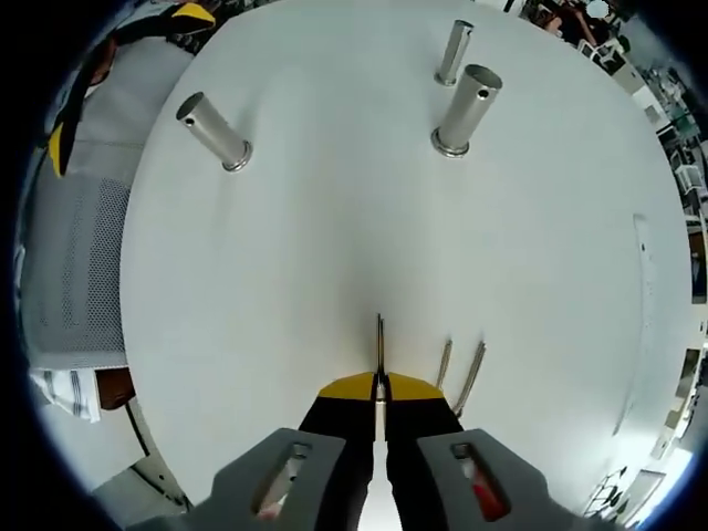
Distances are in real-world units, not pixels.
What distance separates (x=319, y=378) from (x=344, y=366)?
17 millimetres

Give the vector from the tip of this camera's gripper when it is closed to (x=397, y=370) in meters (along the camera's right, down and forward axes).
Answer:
(0.012, -0.006, -0.002)

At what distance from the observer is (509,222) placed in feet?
0.428

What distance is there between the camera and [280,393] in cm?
12.3

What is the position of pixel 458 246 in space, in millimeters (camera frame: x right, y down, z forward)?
(52, -14, 129)

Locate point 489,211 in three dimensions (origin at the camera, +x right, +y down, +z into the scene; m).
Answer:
(0.076, -0.037, 0.131)

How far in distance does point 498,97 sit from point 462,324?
19.3cm

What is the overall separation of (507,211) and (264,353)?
177mm

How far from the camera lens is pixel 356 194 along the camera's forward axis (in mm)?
132

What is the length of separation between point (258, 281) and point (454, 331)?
11.8 cm

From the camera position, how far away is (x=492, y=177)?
13.3cm

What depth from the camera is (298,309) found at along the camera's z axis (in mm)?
127

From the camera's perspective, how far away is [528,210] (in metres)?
0.131

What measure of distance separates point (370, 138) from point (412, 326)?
0.393ft

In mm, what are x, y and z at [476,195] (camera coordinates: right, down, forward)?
(68, -48, 132)

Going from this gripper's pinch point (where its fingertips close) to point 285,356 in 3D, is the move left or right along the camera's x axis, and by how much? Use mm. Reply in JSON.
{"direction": "left", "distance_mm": 53}

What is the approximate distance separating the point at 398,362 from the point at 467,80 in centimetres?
15.2

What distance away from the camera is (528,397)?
0.120 m

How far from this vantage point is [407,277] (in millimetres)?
128

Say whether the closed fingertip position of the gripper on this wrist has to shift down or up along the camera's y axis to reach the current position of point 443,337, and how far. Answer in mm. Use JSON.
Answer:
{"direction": "up", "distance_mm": 24}

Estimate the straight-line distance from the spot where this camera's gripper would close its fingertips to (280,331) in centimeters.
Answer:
6.1

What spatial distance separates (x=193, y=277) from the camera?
5.08 inches
